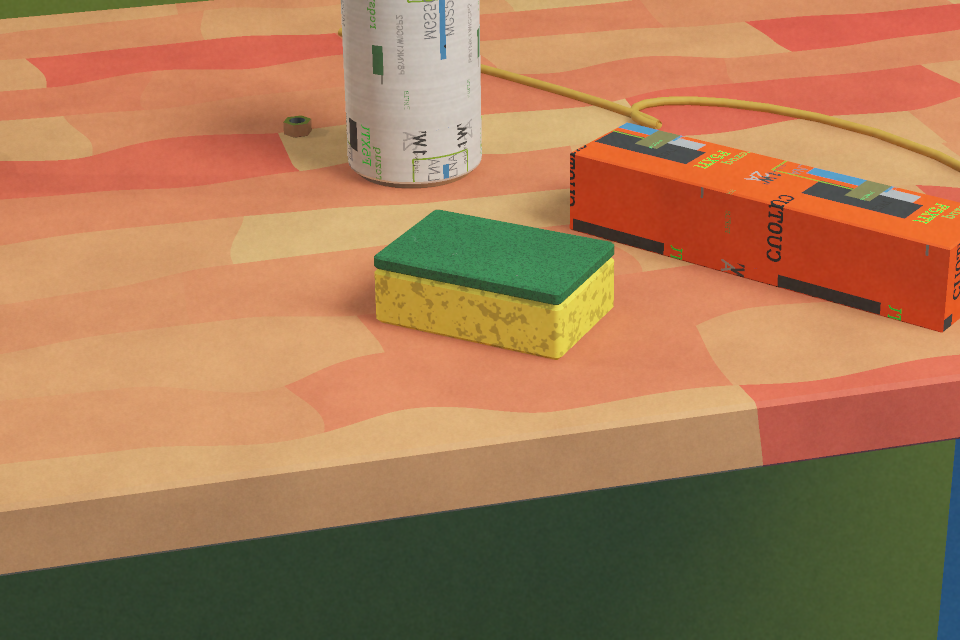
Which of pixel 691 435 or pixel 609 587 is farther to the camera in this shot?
pixel 609 587

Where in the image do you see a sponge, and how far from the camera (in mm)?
(495, 283), 865 mm

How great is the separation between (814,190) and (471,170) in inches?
7.50

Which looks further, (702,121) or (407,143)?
(702,121)

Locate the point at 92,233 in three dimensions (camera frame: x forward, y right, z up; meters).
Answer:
(0.992, -0.179, 0.040)

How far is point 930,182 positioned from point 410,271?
0.291 m

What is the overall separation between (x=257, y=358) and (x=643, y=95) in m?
0.352

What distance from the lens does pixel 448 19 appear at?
99.9 centimetres

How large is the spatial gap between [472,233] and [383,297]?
48 millimetres

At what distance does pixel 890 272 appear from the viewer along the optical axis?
889mm

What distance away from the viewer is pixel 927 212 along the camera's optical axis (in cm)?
90.1

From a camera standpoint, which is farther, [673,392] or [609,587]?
[609,587]

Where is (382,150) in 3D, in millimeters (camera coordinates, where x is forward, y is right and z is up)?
(1025, -47, 81)

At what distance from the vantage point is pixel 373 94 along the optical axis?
1.014 m

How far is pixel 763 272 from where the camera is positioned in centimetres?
92.8

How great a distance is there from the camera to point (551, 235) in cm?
90.4

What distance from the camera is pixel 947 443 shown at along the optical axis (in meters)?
1.809

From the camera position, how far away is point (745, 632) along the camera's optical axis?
6.043 feet
